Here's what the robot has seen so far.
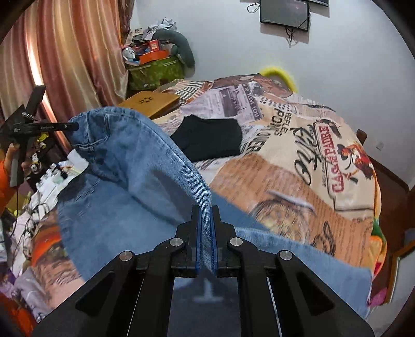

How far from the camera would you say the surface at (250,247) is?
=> Estimated at 7.1 cm.
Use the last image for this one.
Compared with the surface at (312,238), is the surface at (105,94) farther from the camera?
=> yes
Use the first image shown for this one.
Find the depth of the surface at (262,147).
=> Somewhere near 34.8 cm.
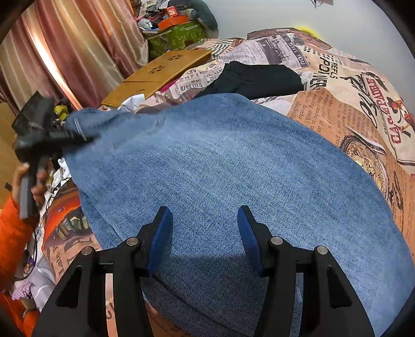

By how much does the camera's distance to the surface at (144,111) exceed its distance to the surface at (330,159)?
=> 22.0 cm behind.
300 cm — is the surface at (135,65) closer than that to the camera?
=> yes
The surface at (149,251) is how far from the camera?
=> Somewhere near 6.9 cm.
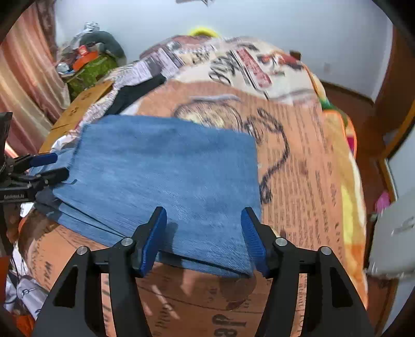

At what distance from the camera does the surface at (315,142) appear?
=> Somewhere near 25.4 cm.
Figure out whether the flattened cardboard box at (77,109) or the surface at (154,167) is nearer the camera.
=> I'd say the surface at (154,167).
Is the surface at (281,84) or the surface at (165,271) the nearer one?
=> The surface at (165,271).
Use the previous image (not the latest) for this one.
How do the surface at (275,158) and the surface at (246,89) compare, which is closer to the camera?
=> The closer one is the surface at (275,158).
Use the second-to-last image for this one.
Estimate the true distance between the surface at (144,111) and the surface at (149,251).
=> Estimated: 35.4 cm.
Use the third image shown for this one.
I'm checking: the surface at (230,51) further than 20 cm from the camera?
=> yes
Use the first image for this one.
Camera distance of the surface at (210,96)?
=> 64.0 cm, roughly.
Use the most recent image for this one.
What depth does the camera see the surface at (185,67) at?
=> Depth: 53.8 cm.
